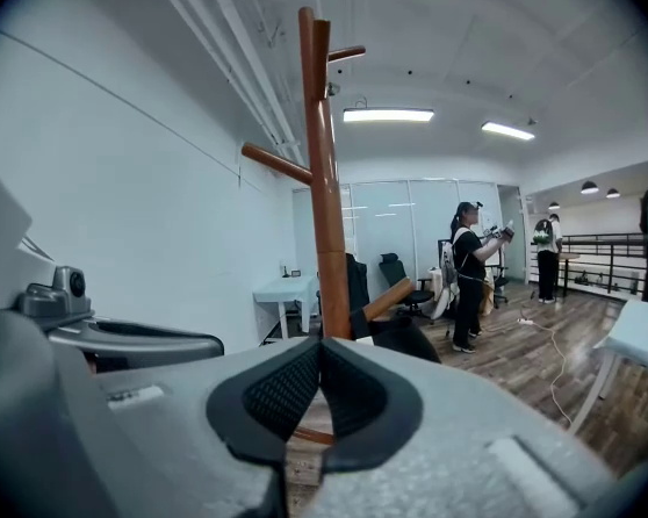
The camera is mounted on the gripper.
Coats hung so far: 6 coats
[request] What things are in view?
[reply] Wooden stand, gripper, people, desks, chairs, ceiling lights, cable
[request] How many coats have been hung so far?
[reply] 6 coats have been hung so far.
[request] closest to cam between the person @ (467,266) and the surface at (246,194)?
[reply] the person @ (467,266)
[request] The surface at (403,228) or the surface at (238,333): which one is nearer the camera?
[reply] the surface at (238,333)
[request] From the camera, how far is the surface at (265,329)? Give it in feet. Roughly is fine.
[reply] 7 feet
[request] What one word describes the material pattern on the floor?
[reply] Wood
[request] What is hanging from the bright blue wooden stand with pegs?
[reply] The wooden stand with pegs is brown, not bright blue.
